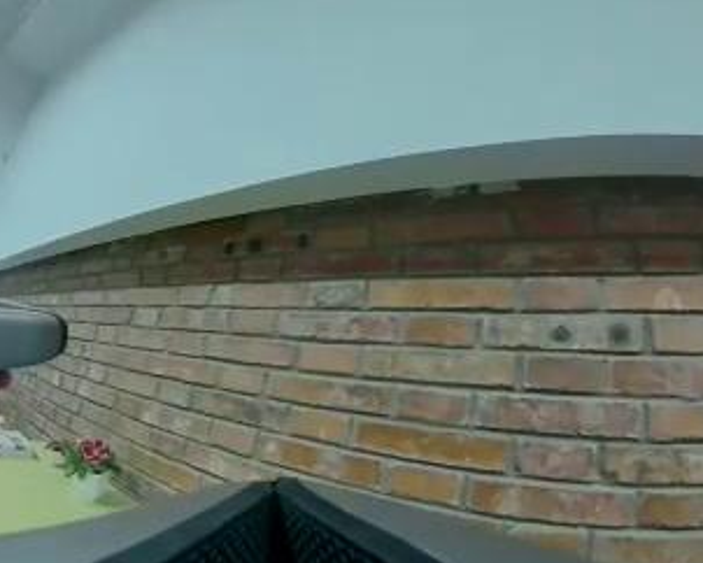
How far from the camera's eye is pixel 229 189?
24.69 inches

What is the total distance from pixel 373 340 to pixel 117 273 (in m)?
0.84

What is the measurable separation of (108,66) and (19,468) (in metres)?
1.69

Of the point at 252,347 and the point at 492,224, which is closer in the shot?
the point at 492,224

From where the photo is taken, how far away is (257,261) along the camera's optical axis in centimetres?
72.7

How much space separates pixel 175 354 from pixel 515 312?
69.3cm

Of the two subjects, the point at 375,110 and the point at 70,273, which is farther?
the point at 70,273

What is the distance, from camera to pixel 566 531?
387 mm

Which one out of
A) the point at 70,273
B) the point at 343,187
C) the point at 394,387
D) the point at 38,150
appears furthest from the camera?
the point at 38,150

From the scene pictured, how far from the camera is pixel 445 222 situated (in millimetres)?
602

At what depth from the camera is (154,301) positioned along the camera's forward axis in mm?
816

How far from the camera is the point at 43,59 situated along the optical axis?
184.1 centimetres

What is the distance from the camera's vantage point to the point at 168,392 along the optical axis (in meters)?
0.70

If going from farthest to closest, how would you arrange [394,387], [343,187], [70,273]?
1. [70,273]
2. [343,187]
3. [394,387]

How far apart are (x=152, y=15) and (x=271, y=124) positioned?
4.326 feet

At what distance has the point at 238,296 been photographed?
2.342 ft

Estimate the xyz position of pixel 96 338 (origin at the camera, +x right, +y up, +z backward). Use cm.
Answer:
(-76.4, -16.4, -87.5)

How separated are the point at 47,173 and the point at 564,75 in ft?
5.88

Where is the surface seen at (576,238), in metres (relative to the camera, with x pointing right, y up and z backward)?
(0.346, 0.070, -0.517)

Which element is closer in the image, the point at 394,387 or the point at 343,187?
the point at 394,387

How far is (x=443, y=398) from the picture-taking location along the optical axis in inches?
20.10

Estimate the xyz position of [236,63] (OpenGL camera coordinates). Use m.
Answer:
(-0.263, 0.545, -0.772)

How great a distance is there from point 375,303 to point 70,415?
995mm
